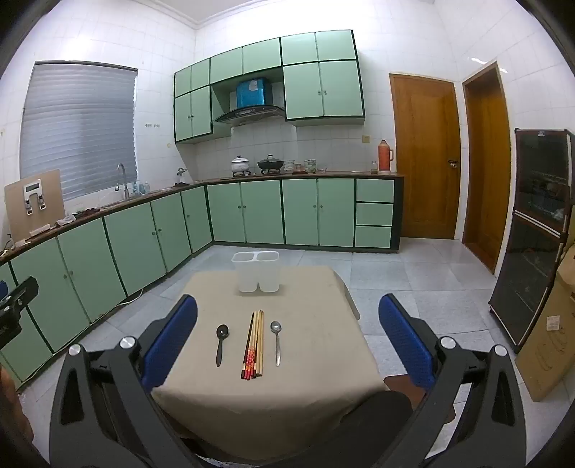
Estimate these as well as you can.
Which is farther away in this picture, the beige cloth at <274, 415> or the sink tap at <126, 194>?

the sink tap

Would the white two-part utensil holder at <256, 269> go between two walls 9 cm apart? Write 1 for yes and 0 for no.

0

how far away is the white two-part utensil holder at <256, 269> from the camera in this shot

70.7 cm

